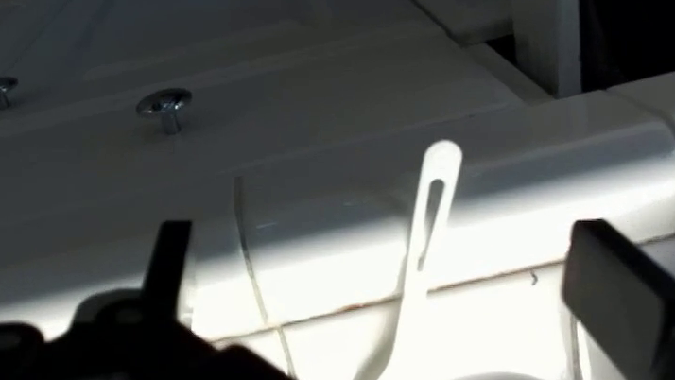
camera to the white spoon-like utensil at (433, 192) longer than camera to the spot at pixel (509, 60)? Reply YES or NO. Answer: NO
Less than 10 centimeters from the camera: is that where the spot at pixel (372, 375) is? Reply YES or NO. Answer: NO
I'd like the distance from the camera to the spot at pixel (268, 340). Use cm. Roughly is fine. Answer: 27
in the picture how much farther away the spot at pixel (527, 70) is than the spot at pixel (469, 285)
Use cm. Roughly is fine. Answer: 13
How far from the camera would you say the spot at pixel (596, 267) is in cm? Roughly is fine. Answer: 15
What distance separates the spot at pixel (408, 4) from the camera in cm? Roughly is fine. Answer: 49
